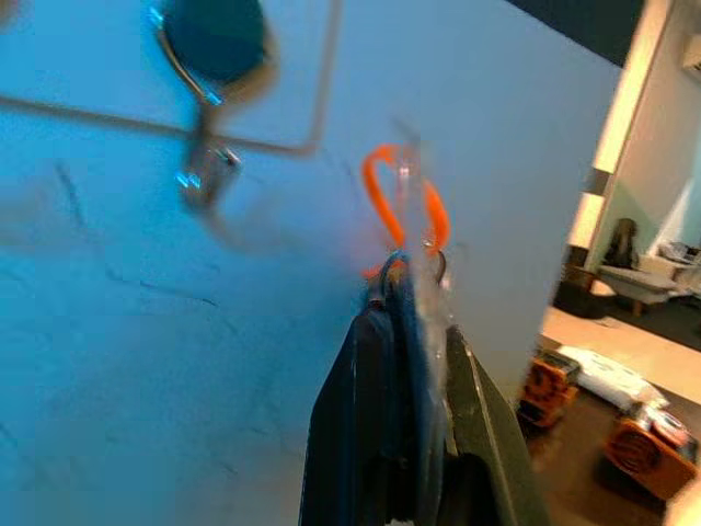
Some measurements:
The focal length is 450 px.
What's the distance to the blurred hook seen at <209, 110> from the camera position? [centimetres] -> 9.9
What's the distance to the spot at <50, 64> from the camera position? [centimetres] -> 8.2
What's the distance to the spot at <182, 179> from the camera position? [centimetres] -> 10.0
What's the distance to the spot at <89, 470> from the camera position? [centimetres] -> 10.4
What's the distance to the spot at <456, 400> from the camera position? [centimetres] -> 7.3
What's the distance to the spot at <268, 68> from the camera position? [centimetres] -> 10.4
